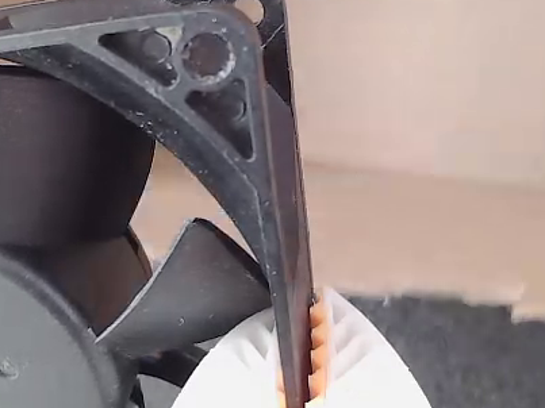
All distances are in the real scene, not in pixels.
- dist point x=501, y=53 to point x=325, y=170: 6.9cm
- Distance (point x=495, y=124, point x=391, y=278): 7.8cm
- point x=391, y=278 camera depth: 17.2cm
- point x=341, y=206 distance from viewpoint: 21.7cm
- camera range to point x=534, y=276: 17.1cm
